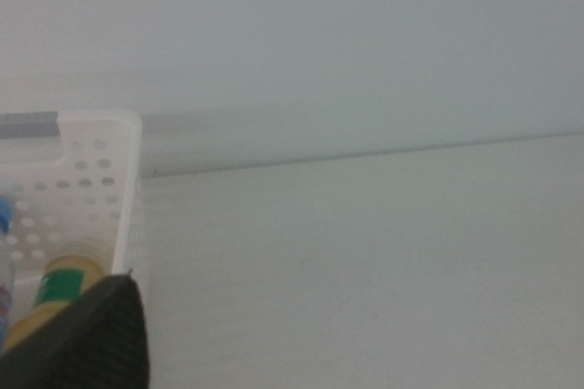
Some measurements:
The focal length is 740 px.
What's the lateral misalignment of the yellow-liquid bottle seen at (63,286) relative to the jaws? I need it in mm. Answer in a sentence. Laterally, the yellow-liquid bottle seen at (63,286) lies away from the gripper tips by 197 millimetres left.
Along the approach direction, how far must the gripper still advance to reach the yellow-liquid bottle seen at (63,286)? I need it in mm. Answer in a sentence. For the fingertips to be even with the yellow-liquid bottle seen at (63,286), the arm must advance 332 millimetres.
